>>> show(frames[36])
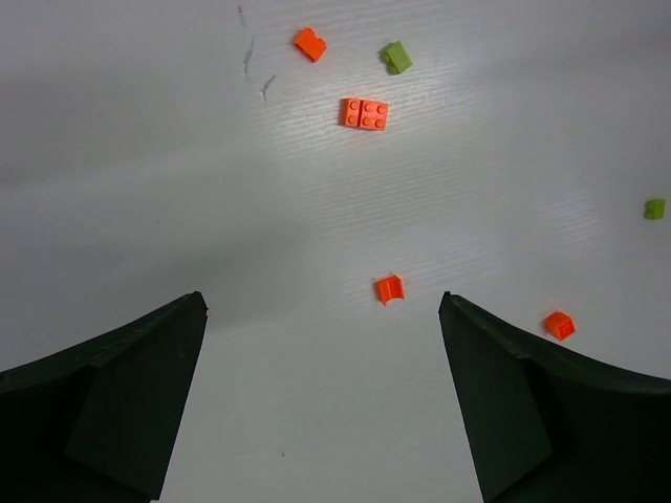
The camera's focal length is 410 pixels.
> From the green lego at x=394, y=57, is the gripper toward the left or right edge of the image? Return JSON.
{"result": "left"}
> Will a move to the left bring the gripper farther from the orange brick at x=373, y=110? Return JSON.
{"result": true}
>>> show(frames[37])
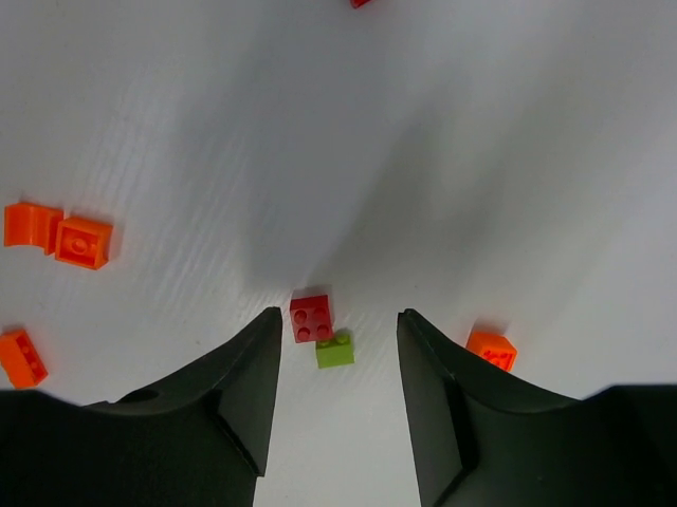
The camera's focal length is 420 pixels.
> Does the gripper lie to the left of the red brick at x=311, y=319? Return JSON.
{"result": false}
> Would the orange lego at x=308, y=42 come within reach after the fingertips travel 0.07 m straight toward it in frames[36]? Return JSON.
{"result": false}
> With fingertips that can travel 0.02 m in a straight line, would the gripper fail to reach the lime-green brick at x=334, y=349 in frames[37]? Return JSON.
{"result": true}
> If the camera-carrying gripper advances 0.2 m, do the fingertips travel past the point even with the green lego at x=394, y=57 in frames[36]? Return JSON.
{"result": true}
